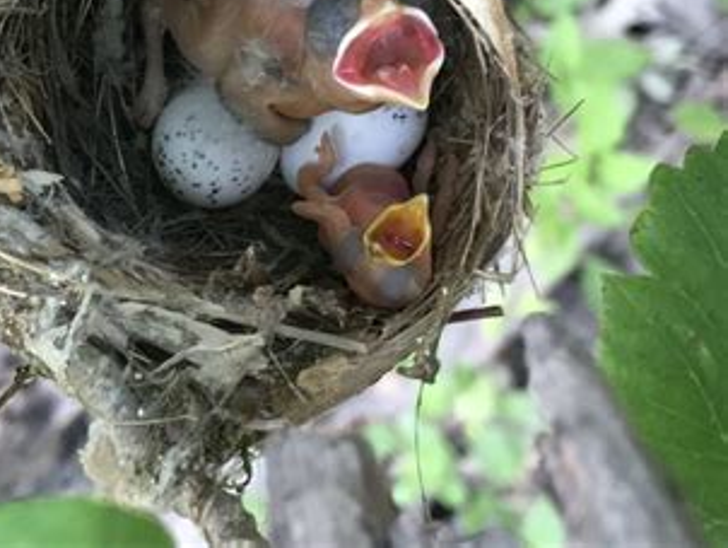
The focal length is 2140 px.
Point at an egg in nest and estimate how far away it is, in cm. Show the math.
Position in the image: (208, 150)
Edge pixels: (165, 109), (254, 191)
Size in the image = √((254 − 165)² + (191 − 109)²) = 121 px
Physical size ≈ 1.6 cm
Depth = focal length × physical size ÷ size in the image = 2140 × 1.6 ÷ 121 = 28.3 cm
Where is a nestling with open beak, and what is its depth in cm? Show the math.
Position in the image: (288, 35)
Edge pixels: (143, 13), (442, 56)
Size in the image = √((442 − 143)² + (56 − 13)²) = 302 px
Physical size ≈ 3.9 cm
Depth = focal length × physical size ÷ size in the image = 2140 × 3.9 ÷ 302 = 27.6 cm
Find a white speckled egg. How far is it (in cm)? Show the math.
Position in the image: (357, 141)
Edge pixels: (280, 160), (425, 124)
Size in the image = √((425 − 280)² + (160 − 124)²) = 149 px
Physical size ≈ 2.0 cm
Depth = focal length × physical size ÷ size in the image = 2140 × 2.0 ÷ 149 = 28.7 cm
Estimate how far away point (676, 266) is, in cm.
23.3
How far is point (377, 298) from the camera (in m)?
0.265
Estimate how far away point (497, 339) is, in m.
0.359
